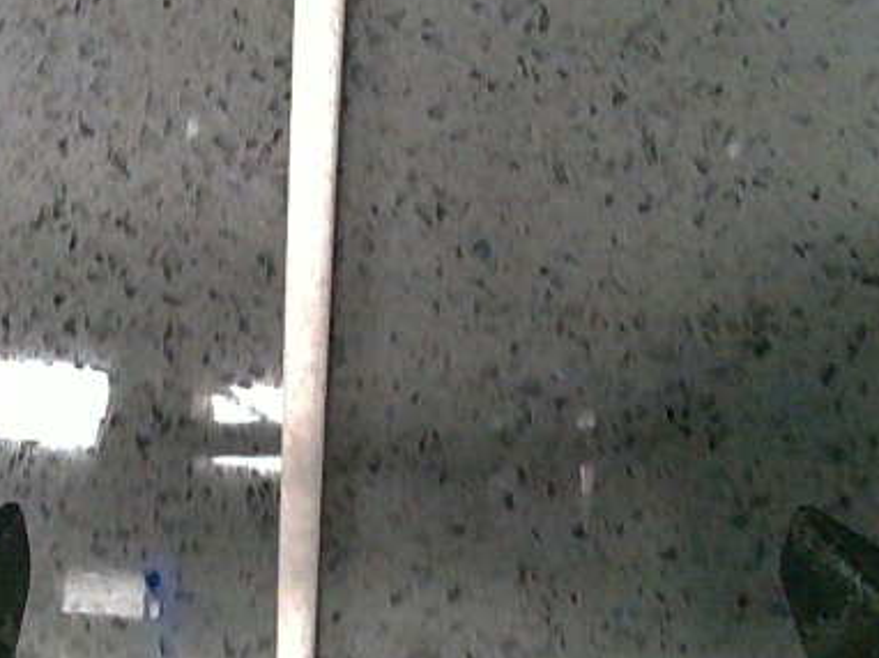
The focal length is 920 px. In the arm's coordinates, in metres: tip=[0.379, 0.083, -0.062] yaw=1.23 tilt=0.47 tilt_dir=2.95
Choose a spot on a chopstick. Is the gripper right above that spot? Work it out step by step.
Chopstick: pixel (311, 291)
Where the gripper would land: (380, 458)
Error right in the picture ≈ -0.011 m
Error up in the picture ≈ 0.025 m
Picture right, in the arm's axes = (cos(yaw), sin(yaw)) = (cos(1.23), sin(1.23)) = (0.334, 0.942)
Picture up, in the arm's axes = (-sin(yaw), cos(yaw)) = (-0.942, 0.334)
Move = error right · picture right + error up · picture up = -0.011 · (0.334, 0.942) + 0.025 · (-0.942, 0.334) = (-0.027, -0.002) m
Target = tip + move = (0.379, 0.083) + (-0.027, -0.002) = (0.352, 0.081) m
Length of the move = √((-0.027)² + (-0.002)²) = 0.027 m
Lined up (within 0.02 m)? 0.027 ≥ 0.02, so no
